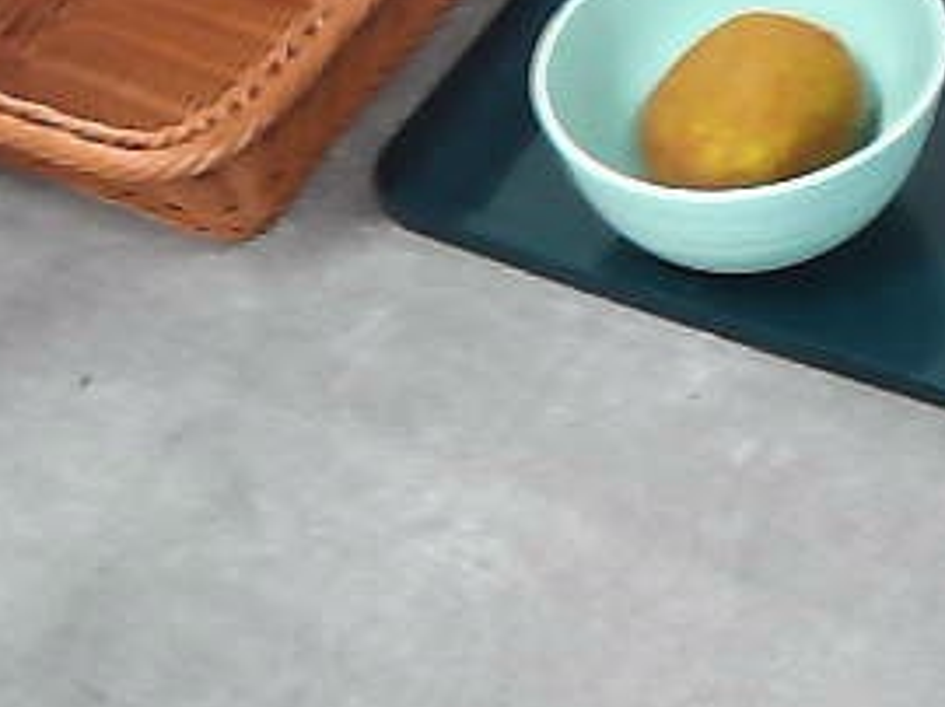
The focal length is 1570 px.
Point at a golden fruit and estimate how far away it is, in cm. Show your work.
Pixel: (754, 99)
Opposite edges: (637, 122), (864, 77)
Apparent size = sqrt((864 - 637)**2 + (122 - 77)**2) = 231 px
Real size ~ 6.8 cm
Distance from the camera = focal length * real size / apparent size = 1570 * 6.8 / 231 = 46.2 cm
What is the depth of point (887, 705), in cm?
40.1
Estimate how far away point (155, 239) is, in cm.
53.3
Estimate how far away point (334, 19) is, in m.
0.486
